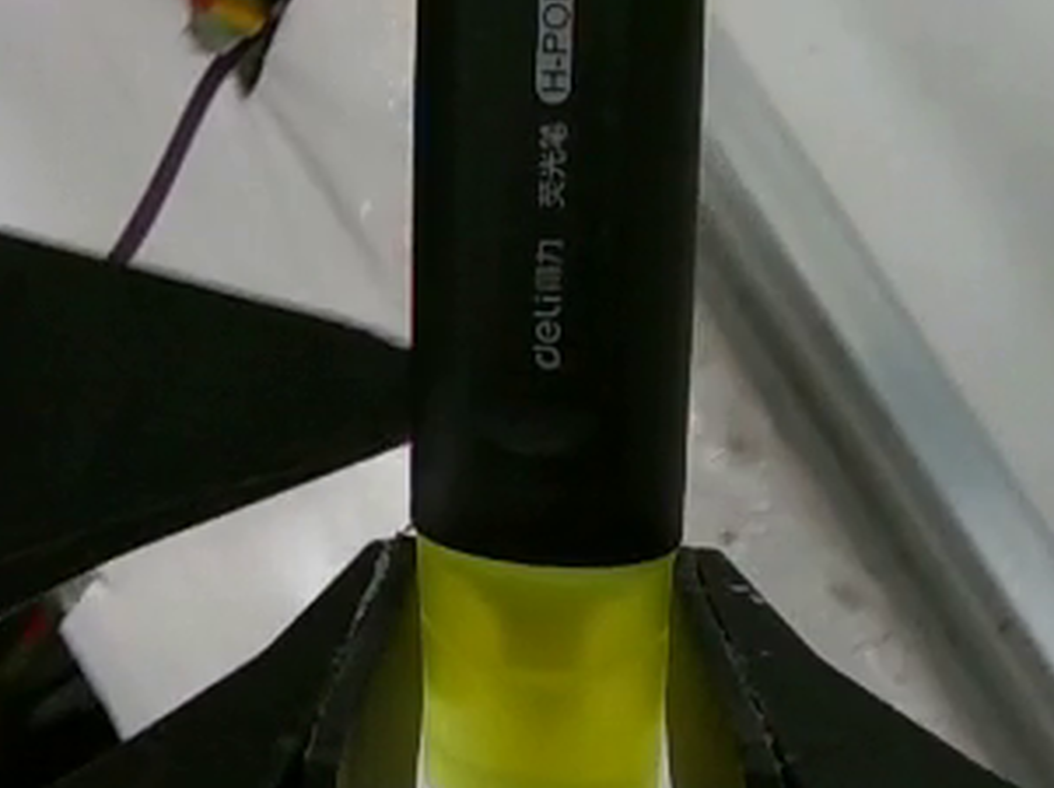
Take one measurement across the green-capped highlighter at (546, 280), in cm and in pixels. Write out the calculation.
True size: about 2.5 cm
Endpoints: (415, 278), (692, 284)
Apparent size = sqrt((692 - 415)^2 + (284 - 278)^2) = 277 px
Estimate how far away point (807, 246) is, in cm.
31.5
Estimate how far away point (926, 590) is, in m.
0.323
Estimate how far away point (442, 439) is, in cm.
12.7
